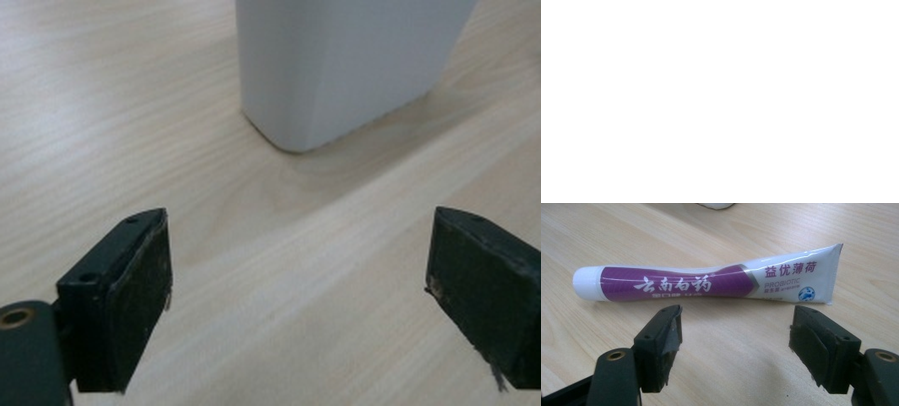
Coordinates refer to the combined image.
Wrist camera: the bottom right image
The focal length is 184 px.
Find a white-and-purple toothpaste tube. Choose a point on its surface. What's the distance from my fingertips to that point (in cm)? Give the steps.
Where the fingertips would meet: at (734, 318), depth ≈ 11.2 cm
White-and-purple toothpaste tube: at (710, 281), depth ≈ 12.6 cm
Forward = object depth - fingertip depth = 12.6 - 11.2 = 1.4 cm
Right of the fingertips ≈ -1.5 cm
Down from the fingertips ≈ -2.5 cm
Straight-line distance = √(forward² + right² + down²) = √(1.4² + (-1.5)² + (-2.5)²) = 3.2 cm
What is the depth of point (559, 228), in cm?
20.9
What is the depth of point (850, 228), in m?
0.193
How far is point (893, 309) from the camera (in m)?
0.145
